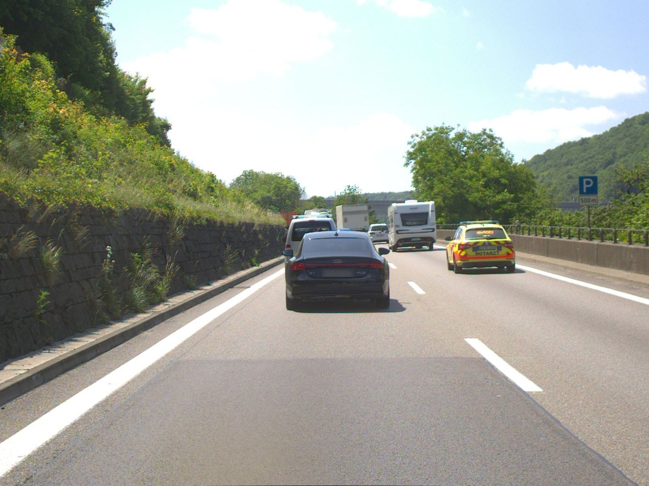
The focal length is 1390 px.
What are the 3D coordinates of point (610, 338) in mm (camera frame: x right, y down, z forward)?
(3855, 1278, 18746)

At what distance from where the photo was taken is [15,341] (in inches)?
563

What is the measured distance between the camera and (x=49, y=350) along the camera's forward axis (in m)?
15.5

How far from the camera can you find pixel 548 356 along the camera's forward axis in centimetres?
1630

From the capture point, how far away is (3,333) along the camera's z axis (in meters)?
13.9

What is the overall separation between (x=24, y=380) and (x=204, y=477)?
4.77m

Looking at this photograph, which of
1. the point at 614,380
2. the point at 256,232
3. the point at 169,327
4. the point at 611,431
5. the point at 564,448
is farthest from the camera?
the point at 256,232

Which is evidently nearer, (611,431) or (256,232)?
(611,431)

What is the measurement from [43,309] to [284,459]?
7.47 metres

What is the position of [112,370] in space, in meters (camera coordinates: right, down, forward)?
(-2.27, 1.36, 14.85)

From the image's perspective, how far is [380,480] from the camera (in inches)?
328

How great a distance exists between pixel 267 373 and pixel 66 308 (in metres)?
3.89

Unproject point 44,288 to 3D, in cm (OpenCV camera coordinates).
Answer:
(-332, 54, 1649)

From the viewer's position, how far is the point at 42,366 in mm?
13841

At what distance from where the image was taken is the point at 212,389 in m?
13.2

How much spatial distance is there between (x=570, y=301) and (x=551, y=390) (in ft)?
46.7

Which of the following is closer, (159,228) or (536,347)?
(536,347)

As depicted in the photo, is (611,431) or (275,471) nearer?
(275,471)

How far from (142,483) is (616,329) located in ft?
43.4

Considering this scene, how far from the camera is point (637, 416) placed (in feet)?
36.7

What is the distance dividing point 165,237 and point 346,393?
15.4 m

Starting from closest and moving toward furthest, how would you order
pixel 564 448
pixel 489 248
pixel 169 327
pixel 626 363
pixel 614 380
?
1. pixel 564 448
2. pixel 614 380
3. pixel 626 363
4. pixel 169 327
5. pixel 489 248

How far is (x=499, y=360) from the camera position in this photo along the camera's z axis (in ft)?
52.2
